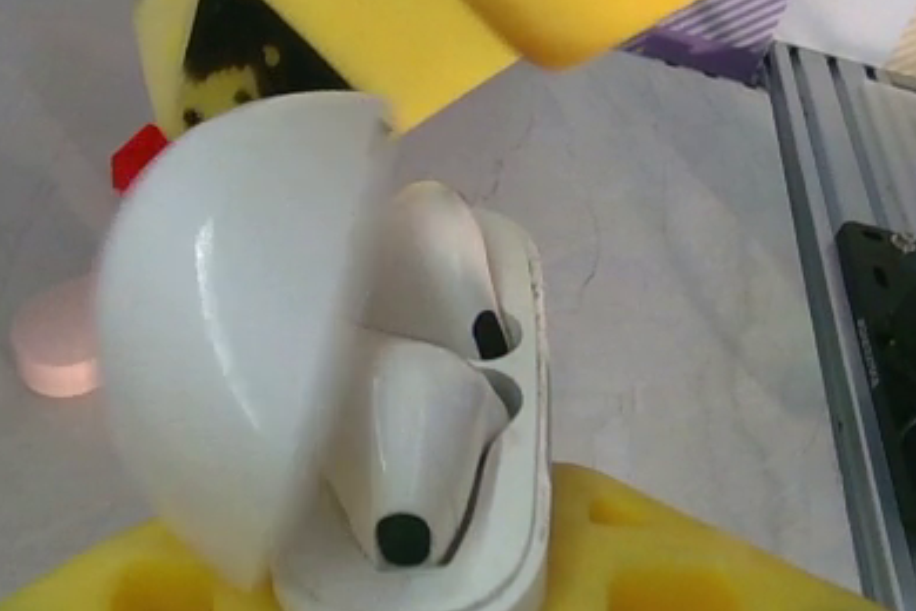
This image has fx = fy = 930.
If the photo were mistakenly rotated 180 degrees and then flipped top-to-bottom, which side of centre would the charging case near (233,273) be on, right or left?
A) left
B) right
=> B)
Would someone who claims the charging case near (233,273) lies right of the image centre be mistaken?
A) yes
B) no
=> A)
